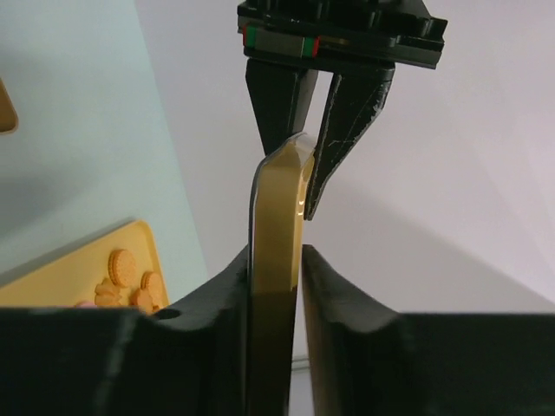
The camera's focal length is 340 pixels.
Give the lateral move that would center the gripper on the cookie at [122, 266]. Give it in inches. -> left 7.4
Approach-axis distance from fingertips to the cookie at [122, 266], please. Give it in inches. Digits only. -> 4.8
